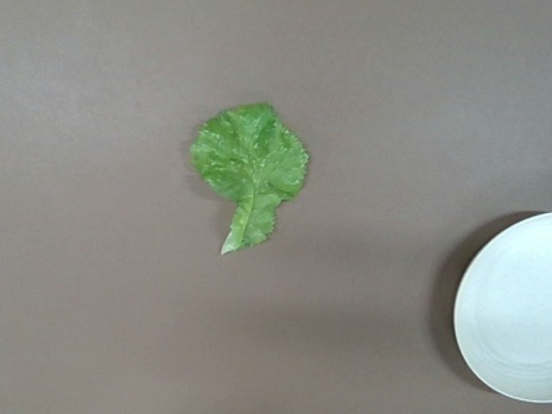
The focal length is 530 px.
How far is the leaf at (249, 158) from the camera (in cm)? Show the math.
True size ~ 14.1 cm
Edges: (233, 109), (273, 229)
Size in pixels = sqrt((273 - 233)**2 + (229 - 109)**2) = 126 px
Distance from the camera = focal length * true size / size in pixels = 530 * 14.1 / 126 = 59.3 cm
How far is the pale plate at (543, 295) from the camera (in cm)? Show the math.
True size ~ 22.3 cm
Edges: (541, 215), (541, 402)
Size in pixels = 402 - 215 = 187 px
Distance from the camera = focal length * true size / size in pixels = 530 * 22.3 / 187 = 63.2 cm
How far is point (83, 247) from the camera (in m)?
0.620
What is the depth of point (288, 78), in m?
0.581
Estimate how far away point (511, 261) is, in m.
0.599
